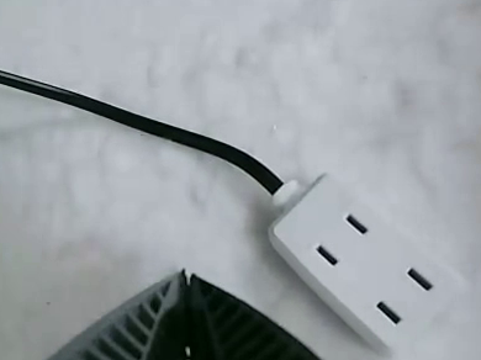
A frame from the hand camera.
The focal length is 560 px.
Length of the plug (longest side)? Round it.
approximately 5 centimetres
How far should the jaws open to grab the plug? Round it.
approximately 3 centimetres
